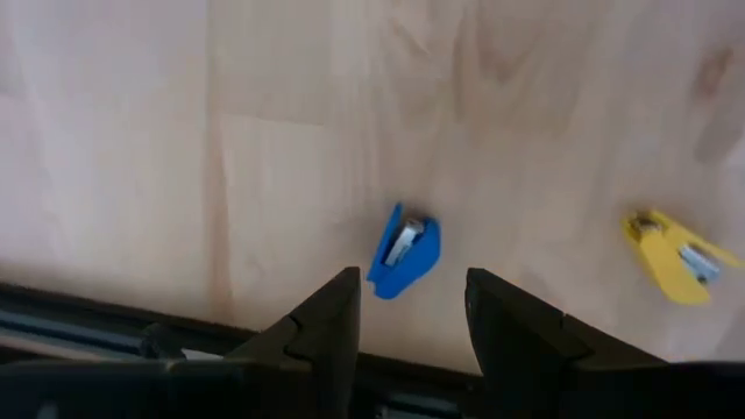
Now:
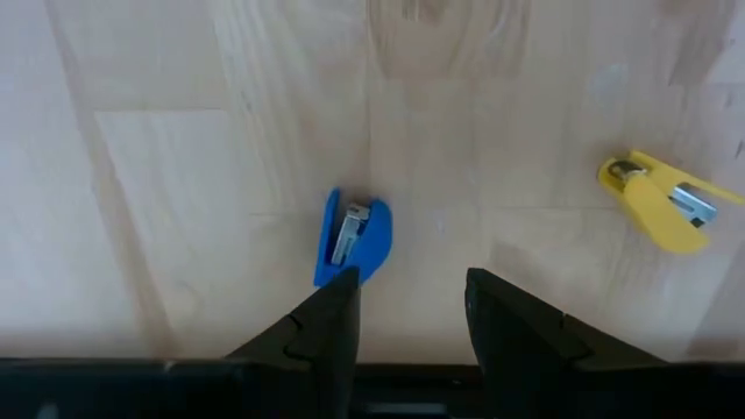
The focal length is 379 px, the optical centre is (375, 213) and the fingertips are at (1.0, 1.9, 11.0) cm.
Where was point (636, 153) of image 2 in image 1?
[654, 212]
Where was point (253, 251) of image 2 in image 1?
[318, 244]
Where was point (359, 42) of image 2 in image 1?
[441, 91]
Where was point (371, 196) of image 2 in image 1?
[427, 214]
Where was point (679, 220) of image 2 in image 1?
[685, 274]
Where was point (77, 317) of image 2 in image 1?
[157, 275]
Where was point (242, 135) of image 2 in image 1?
[333, 149]
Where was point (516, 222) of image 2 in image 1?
[544, 255]
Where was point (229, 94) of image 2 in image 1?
[330, 116]
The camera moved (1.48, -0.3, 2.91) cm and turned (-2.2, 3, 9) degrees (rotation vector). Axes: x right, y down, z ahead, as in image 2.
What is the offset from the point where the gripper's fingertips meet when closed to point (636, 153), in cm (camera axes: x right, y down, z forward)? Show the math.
In image 1: (654, 212)
Lens distortion: small, but the parallax is too slight for a reliable depth
Depth by eye ≈ 12.4 cm
Right of the camera ≈ 8.7 cm
Down from the camera ≈ -2.0 cm
Offset = (right, down, depth) − fingertips = (8.7, -2.0, 12.4) − (1.0, 1.9, 11.0) = (7.7, -3.9, 1.4) cm
Would the fingertips close on that exact spot? no
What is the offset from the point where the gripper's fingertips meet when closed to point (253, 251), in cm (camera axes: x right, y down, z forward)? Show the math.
In image 1: (318, 244)
Lens distortion: small
With the camera's turn undone = (318, 244) rotated by (2.2, -3, -9) degrees = (302, 240)
Shift in x = 302 − 253 = 49 px
Pixels from centre = 302 − 375 = -73 px
Depth = (focal length × move right − pixels from centre × move ahead) / shift = (379 × 1.48 − (-73) × 2.91) / 49 = (560.92 − (-212.43)) / 49 = 773.35 / 49 = 15.8 cm
Right of the camera = (x − centre x) × depth / focal length = (253 − 375) × 15.8 / 379 = -5.1 cm
Down from the camera = (y − centre y) × depth / focal length = (251 − 213) × 15.8 / 379 = 1.6 cm
Offset = (right, down, depth) − fingertips = (-5.1, 1.6, 15.8) − (1.0, 1.9, 11.0) = (-6.1, -0.3, 4.8) cm
Would the fingertips close on that exact spot? no
